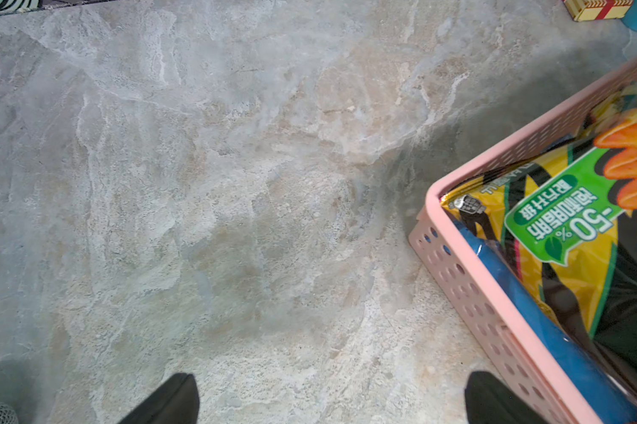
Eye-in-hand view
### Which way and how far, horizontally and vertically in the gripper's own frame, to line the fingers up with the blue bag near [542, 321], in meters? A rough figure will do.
0.14 metres to the right, then 0.05 metres down.

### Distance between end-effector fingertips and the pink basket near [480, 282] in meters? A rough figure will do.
~0.12 metres.

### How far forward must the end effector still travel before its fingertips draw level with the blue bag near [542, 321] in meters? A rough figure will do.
~0.08 metres.

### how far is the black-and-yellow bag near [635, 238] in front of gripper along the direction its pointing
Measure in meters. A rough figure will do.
~0.07 metres.

